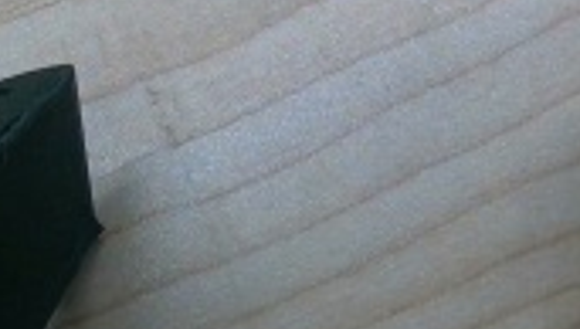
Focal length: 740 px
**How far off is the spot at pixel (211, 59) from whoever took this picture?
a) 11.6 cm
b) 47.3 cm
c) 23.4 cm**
a

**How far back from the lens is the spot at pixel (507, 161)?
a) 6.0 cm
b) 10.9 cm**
b

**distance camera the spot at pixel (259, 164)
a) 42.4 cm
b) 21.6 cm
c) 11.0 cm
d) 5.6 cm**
c

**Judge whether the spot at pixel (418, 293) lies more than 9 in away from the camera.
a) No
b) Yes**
a

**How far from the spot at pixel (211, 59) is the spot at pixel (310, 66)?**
1.6 cm

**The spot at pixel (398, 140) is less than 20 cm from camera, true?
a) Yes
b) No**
a

